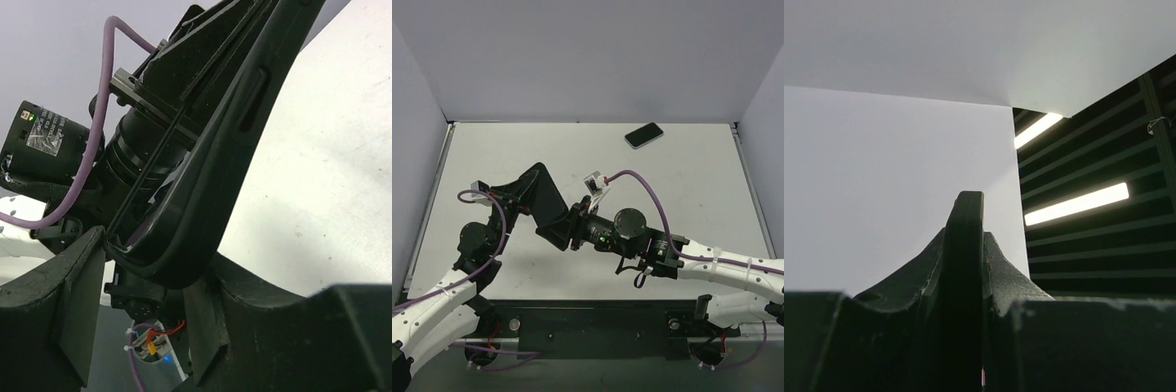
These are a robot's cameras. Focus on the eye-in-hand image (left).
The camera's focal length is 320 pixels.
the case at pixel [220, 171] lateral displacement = 0.022 meters to the right
